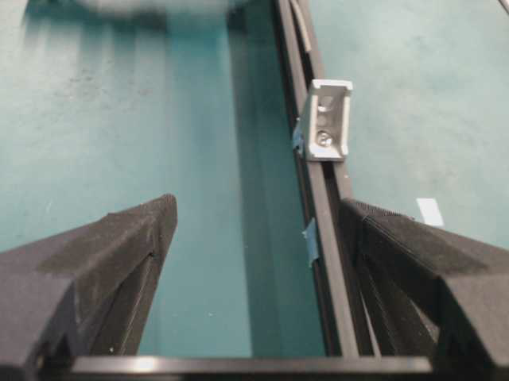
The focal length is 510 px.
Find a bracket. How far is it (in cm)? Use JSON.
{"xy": [328, 121], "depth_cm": 25.2}
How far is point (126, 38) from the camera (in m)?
0.331
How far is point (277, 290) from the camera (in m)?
0.240
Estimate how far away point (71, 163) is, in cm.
26.7
